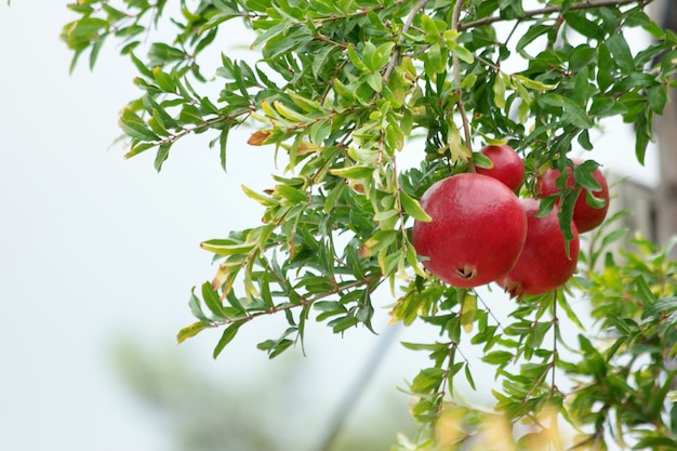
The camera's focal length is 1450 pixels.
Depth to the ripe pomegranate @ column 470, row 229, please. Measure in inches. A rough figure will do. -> 44 in
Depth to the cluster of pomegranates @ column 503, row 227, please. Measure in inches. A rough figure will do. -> 44 in
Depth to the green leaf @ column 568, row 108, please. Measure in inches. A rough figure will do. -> 48 in
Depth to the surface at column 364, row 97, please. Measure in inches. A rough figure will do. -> 45 in
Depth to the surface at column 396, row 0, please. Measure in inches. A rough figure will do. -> 49 in
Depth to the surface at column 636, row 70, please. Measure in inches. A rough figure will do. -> 52 in
